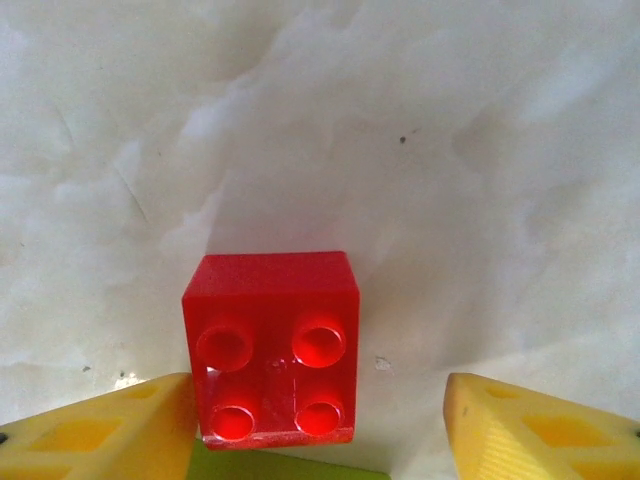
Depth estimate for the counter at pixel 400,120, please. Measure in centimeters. 7.9
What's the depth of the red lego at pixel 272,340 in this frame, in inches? 2.8
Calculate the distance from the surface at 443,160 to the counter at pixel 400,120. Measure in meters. 0.013
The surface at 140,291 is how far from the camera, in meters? 0.088
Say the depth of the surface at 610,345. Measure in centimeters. 10.3
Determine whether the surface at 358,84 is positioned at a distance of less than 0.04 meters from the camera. nope
